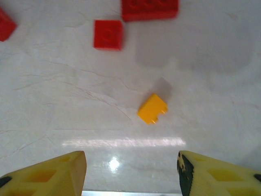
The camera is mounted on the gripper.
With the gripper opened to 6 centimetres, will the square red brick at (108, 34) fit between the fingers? yes
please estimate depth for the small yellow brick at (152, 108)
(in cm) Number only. 18.1
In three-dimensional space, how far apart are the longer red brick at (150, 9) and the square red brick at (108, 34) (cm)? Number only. 5.4
